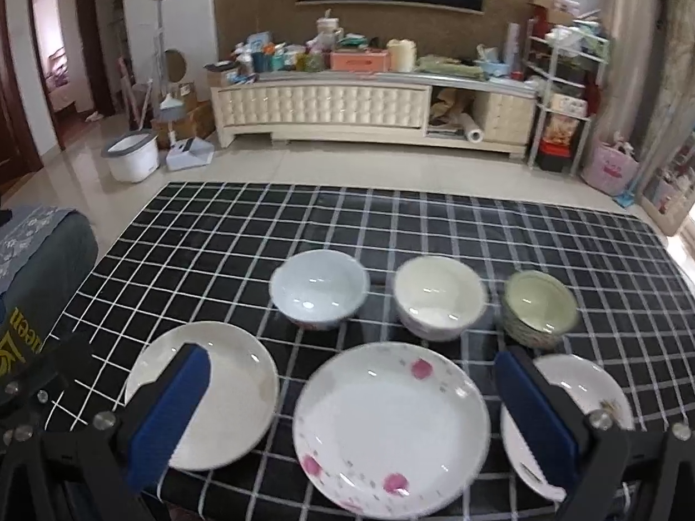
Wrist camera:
measured depth of the cream bowl at [440, 297]:
0.408 meters
required jaw opening for the pale blue bowl at [320, 297]:
0.112 meters
farther from camera (the green patterned bowl at [540, 308] vs the pink-flowered plate):
The green patterned bowl
